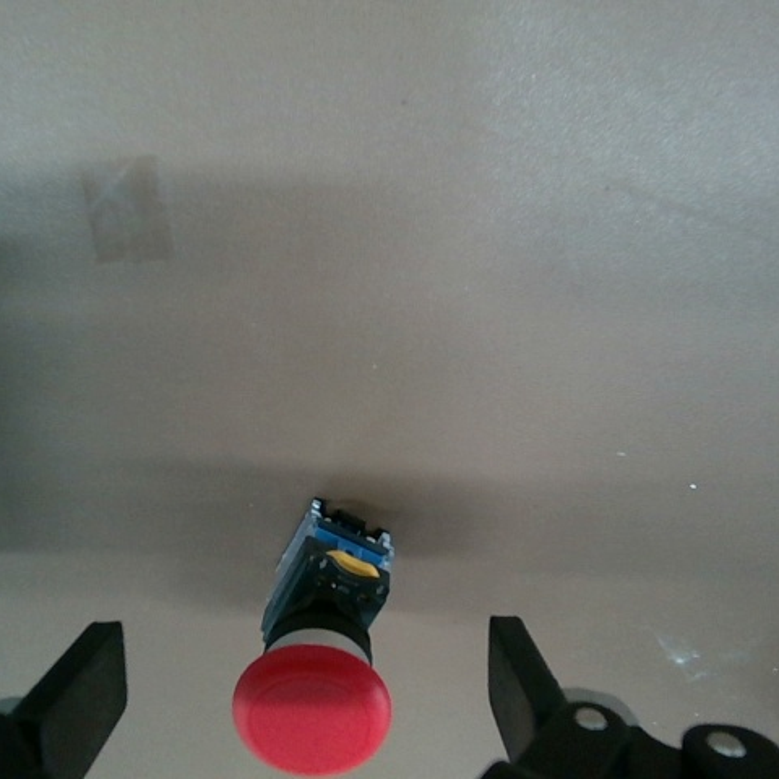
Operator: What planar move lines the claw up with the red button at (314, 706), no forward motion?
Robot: 2 mm right, then 9 mm down
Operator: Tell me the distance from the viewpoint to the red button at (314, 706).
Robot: 147 mm
